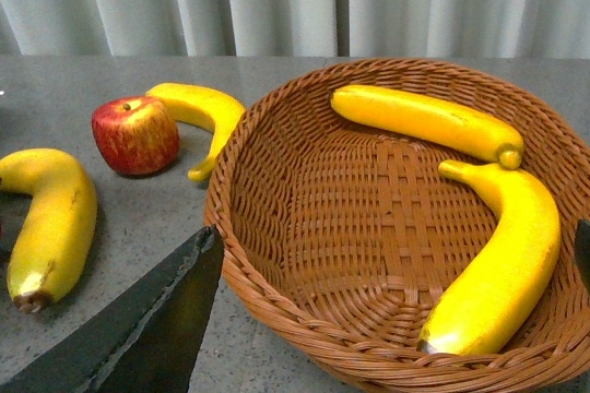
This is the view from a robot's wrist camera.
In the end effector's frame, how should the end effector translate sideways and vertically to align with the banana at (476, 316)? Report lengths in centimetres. right 5.4 centimetres / down 11.3 centimetres
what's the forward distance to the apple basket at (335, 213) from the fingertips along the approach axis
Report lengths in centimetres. 17.9 centimetres
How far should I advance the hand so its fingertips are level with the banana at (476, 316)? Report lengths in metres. 0.064 metres
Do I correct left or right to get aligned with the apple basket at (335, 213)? left
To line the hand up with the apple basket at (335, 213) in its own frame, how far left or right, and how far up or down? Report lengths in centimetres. left 1.9 centimetres / down 14.5 centimetres
